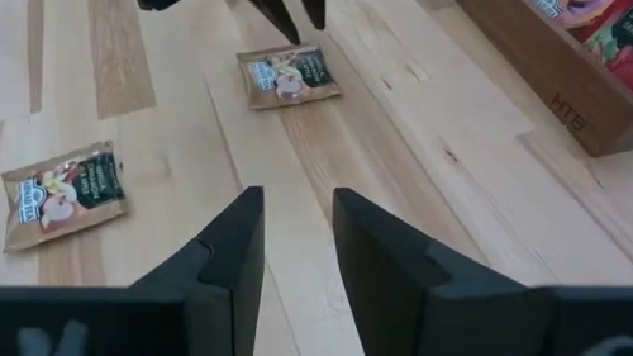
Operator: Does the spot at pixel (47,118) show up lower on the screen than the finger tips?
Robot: No.
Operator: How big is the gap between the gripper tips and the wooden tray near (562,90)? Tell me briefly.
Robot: 287 millimetres, roughly.
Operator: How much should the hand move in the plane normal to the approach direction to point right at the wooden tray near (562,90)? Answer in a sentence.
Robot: Move the gripper 211 millimetres to the right and 21 millimetres down.
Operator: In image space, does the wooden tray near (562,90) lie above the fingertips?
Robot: Yes.
